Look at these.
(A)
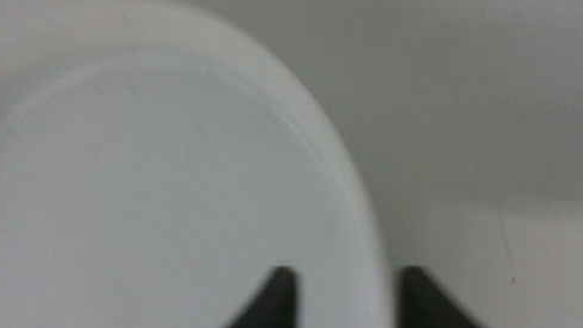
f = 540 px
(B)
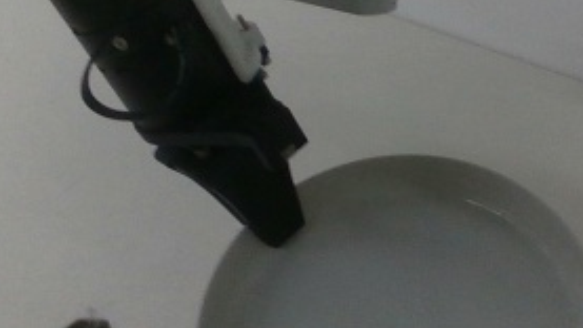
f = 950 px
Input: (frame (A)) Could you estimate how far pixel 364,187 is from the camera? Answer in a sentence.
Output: The picture puts pixel 364,187 at a depth of 6.6 inches.
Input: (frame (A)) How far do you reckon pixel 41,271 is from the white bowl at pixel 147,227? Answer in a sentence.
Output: Measured in 3D, the distance from pixel 41,271 to the white bowl at pixel 147,227 is 1.5 inches.
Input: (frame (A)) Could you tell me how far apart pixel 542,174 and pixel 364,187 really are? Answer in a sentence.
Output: The distance from pixel 542,174 to pixel 364,187 is 2.0 inches.
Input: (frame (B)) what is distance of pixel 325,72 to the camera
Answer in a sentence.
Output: Judging by eye, pixel 325,72 is 27.4 inches from the camera.
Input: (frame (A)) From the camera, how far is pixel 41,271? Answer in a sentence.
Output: Pixel 41,271 lies at roughly 7.2 inches from the camera.
